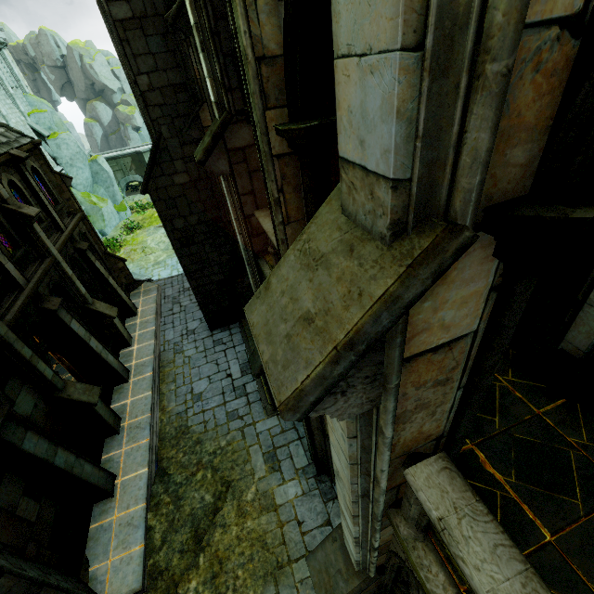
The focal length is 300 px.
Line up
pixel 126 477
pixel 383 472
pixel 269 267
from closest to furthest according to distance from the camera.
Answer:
pixel 383 472 < pixel 269 267 < pixel 126 477

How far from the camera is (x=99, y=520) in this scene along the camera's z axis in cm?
930

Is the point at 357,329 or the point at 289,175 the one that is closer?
the point at 357,329

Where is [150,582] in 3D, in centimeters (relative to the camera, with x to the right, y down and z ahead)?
(-398, 777, 809)

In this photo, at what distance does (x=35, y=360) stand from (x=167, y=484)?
5.80m

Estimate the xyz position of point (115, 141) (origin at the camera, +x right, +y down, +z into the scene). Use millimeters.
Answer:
(-35778, -30654, 58562)

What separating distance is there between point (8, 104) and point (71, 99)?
2037 inches

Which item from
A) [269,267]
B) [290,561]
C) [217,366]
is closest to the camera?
[269,267]

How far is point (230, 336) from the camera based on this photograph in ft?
50.5

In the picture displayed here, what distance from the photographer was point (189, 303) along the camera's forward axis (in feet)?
59.6

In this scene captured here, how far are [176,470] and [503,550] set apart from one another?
36.7 ft

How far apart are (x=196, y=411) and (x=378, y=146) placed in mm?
13018

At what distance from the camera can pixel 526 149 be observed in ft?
3.70

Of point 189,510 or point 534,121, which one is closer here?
point 534,121

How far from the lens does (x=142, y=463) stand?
10508mm

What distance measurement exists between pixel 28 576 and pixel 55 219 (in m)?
13.1

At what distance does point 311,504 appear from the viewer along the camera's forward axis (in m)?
9.09

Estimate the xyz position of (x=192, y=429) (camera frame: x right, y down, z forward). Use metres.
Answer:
(-4.08, 5.17, 11.60)

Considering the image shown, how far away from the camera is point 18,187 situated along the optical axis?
11.9 metres

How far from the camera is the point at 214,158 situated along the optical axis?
6.08 m

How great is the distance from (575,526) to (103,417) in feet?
41.9

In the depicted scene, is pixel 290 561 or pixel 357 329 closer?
pixel 357 329

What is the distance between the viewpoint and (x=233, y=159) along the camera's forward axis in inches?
245
